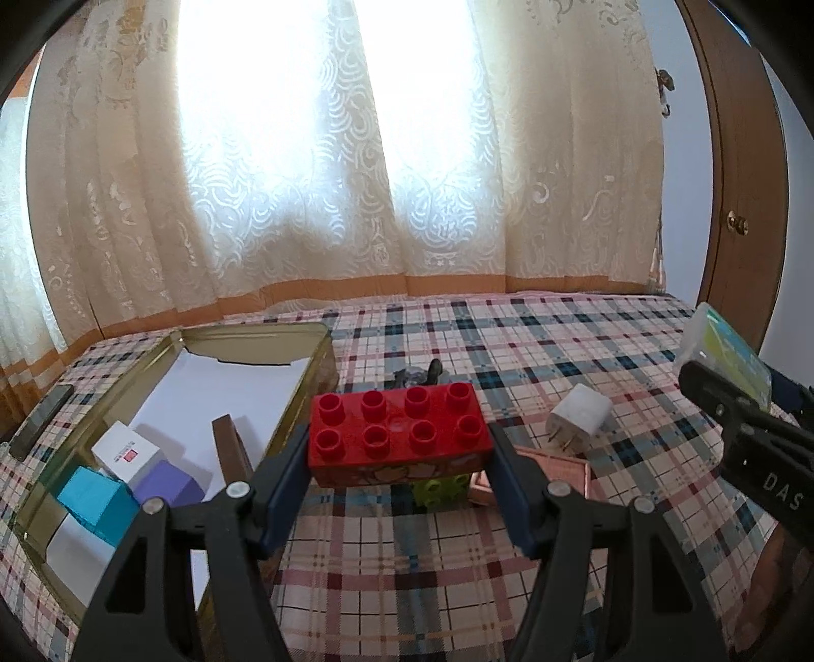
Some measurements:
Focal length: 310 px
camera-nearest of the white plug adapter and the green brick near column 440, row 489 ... the green brick
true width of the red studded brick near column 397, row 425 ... 1.3 in
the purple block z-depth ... 5.8 in
